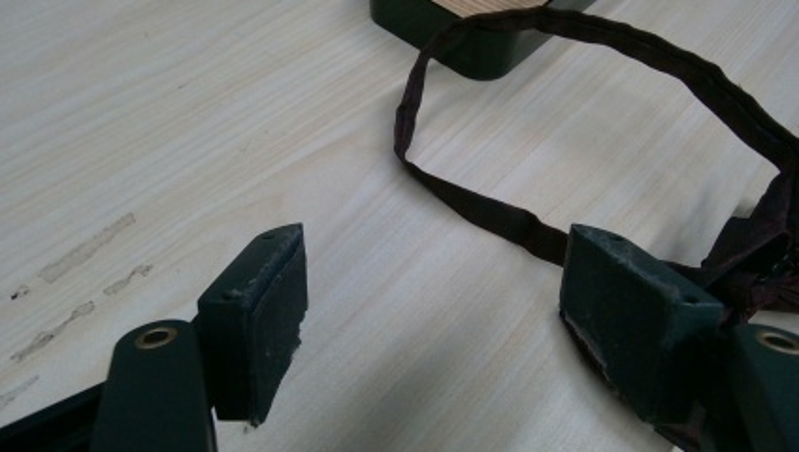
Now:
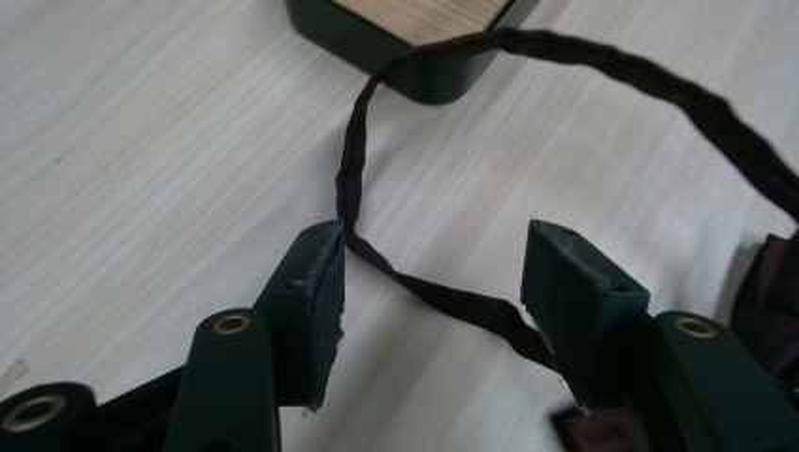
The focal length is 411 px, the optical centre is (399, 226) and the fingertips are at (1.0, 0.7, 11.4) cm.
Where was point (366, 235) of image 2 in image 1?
[415, 160]
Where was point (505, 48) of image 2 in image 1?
[541, 27]
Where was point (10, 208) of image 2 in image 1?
[140, 113]
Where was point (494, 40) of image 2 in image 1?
[532, 17]
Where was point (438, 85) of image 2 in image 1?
[482, 59]
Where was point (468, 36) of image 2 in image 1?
[511, 11]
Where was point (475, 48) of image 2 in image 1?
[515, 22]
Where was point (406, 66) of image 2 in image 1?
[459, 41]
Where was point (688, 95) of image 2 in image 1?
[687, 66]
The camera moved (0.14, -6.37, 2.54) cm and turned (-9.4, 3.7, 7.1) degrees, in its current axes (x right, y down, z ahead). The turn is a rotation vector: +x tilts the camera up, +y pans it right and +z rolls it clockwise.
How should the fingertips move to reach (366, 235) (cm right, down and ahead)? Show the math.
In image 1: (415, 160)
Lens distortion: small
Without the rotation = (415, 160) rotated by (9.4, -3.7, -7.1) degrees = (376, 89)
Shift in y = 89 - 235 = -146 px
Pixels from centre = 89 - 226 = -137 px
Depth = (focal length * move down - pixels from centre * move ahead) / shift = (411 * (-6.37) - (-137) * 2.54) / (-146) = (-2618.07 - (-347.98)) / (-146) = -2270.09 / (-146) = 15.5 cm
Right of the camera = (x - centre x) * depth / focal length = (366 - 399) * 15.5 / 411 = -1.2 cm
Down from the camera = (y - centre y) * depth / focal length = (235 - 226) * 15.5 / 411 = 0.3 cm
Offset = (right, down, depth) - fingertips = (-1.2, 0.3, 15.5) - (1.0, 0.7, 11.4) = (-2.2, -0.4, 4.1) cm
Would the fingertips close on that exact spot? no
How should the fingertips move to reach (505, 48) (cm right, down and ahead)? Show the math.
In image 1: (541, 27)
Lens distortion: small
Without the rotation = (541, 27) rotated by (9.4, -3.7, -7.1) degrees = (493, -76)
Shift in y = -76 - 48 = -124 px
Pixels from centre = -76 - 226 = -302 px
Depth = (focal length * move down - pixels from centre * move ahead) / shift = (411 * (-6.37) - (-302) * 2.54) / (-124) = (-2618.07 - (-767.08)) / (-124) = -1850.99 / (-124) = 14.9 cm
Right of the camera = (x - centre x) * depth / focal length = (505 - 399) * 14.9 / 411 = 3.8 cm
Down from the camera = (y - centre y) * depth / focal length = (48 - 226) * 14.9 / 411 = -6.5 cm
Offset = (right, down, depth) - fingertips = (3.8, -6.5, 14.9) - (1.0, 0.7, 11.4) = (2.8, -7.2, 3.5) cm
Would the fingertips close on that exact spot? no
